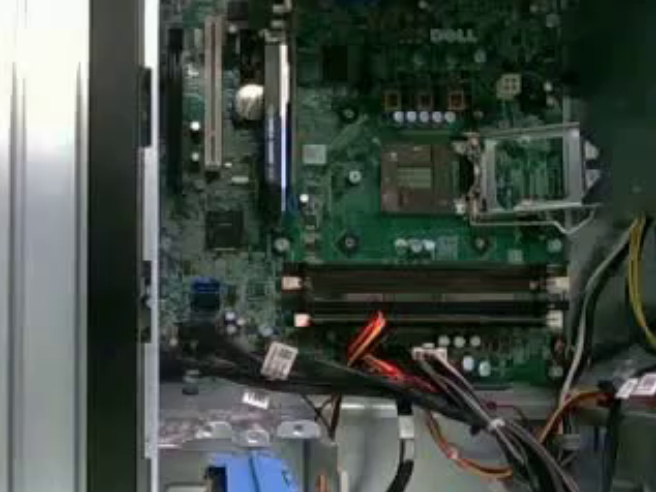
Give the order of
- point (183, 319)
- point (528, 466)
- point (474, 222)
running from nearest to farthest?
point (528, 466), point (183, 319), point (474, 222)

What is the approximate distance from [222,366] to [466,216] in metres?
0.17

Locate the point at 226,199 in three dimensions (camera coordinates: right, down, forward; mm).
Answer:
(-59, -26, 473)

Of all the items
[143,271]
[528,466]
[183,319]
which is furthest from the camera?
[183,319]

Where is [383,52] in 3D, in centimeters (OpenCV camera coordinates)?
(3.0, -11.0, 49.7)

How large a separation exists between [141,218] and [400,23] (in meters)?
0.25

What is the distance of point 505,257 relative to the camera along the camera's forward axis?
1.609ft

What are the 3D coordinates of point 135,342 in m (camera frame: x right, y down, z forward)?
(-0.073, 0.036, 0.303)

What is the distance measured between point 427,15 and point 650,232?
0.18 meters

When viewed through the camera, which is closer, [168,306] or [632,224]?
[168,306]

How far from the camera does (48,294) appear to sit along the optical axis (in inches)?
18.41

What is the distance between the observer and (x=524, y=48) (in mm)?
508

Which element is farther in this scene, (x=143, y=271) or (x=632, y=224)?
(x=632, y=224)

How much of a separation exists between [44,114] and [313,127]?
0.525 ft

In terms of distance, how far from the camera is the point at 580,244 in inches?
19.96

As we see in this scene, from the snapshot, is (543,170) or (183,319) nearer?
(183,319)

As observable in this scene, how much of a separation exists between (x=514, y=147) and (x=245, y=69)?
16.1cm

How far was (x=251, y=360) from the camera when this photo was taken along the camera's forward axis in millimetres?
398

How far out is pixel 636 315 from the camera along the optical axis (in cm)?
47.0

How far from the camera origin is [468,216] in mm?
487

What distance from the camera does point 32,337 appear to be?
0.46 m

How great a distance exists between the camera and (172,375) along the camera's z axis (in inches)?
18.01

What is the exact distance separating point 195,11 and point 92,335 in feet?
0.82
